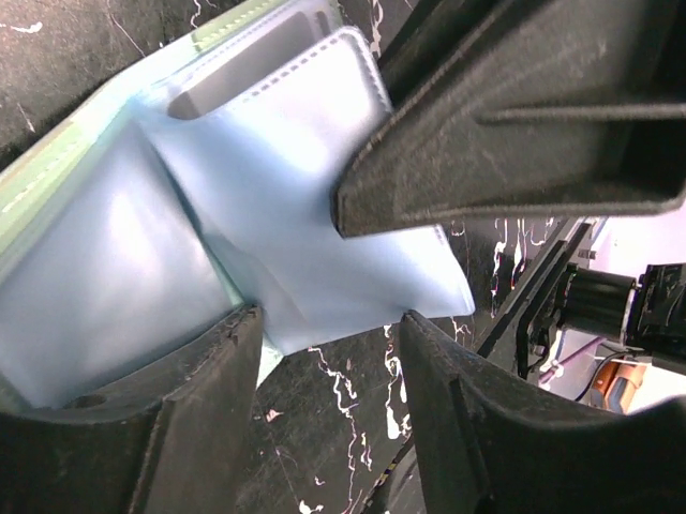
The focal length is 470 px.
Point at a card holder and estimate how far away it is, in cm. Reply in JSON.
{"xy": [256, 152], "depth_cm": 9.4}
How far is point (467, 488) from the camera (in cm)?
8.0
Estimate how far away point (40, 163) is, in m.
0.089
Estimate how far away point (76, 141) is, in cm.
9.4
